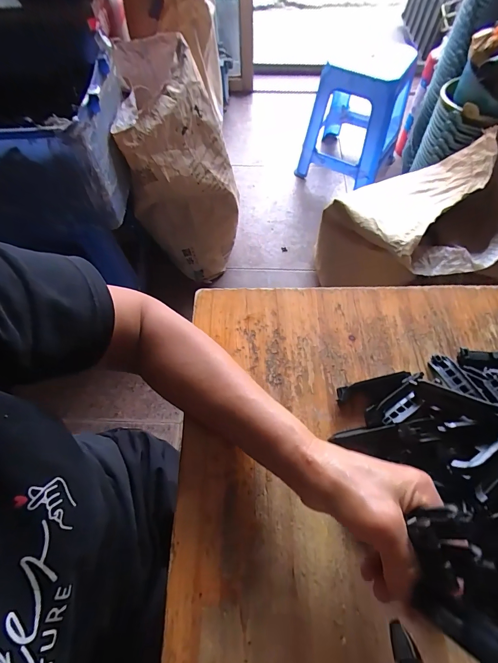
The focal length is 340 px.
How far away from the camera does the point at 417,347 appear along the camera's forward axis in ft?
1.19

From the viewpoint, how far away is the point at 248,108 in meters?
1.67

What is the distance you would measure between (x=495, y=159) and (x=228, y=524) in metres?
1.03

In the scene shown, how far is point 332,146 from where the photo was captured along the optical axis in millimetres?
1722

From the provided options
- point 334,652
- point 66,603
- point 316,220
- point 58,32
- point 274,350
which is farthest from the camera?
point 316,220

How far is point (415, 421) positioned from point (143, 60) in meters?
1.00

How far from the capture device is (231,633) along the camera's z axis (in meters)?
0.26

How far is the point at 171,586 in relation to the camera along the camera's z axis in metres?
0.27

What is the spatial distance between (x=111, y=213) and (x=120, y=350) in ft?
1.90

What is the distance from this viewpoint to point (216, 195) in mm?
1056

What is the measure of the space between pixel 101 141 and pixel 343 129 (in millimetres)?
1329

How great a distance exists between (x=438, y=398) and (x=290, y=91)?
6.442 feet

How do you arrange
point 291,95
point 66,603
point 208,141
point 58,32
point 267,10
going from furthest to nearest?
point 267,10 → point 291,95 → point 208,141 → point 58,32 → point 66,603

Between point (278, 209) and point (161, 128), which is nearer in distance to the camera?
point (161, 128)

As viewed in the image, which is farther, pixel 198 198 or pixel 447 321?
pixel 198 198

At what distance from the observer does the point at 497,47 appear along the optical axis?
2.762ft

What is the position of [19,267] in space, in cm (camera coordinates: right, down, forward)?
(-15.2, -4.2, 22.8)

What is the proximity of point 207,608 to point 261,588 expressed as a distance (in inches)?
1.71

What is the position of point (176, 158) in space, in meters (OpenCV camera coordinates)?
(-0.186, -0.443, 0.877)

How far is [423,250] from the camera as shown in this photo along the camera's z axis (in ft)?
2.72

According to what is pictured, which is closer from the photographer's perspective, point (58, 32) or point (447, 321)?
point (447, 321)

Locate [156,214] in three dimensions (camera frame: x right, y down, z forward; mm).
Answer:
(-282, -355, 1043)

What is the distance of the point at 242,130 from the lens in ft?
5.55
